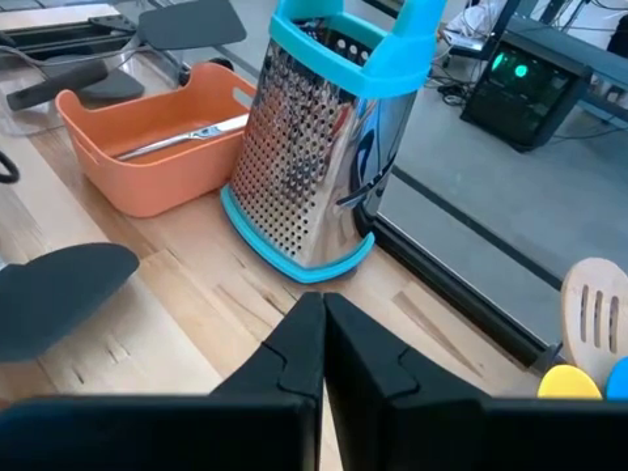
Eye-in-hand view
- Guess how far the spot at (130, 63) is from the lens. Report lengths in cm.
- Around 58.1 centimeters.
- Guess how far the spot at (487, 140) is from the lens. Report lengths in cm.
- Around 262.9 centimeters.
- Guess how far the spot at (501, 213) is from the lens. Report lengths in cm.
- Around 213.2 centimeters.
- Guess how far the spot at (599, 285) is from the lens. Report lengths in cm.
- Around 31.8 centimeters.
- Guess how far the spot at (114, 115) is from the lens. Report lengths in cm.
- Around 44.9 centimeters.
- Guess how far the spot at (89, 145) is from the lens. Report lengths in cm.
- Around 36.3 centimeters.
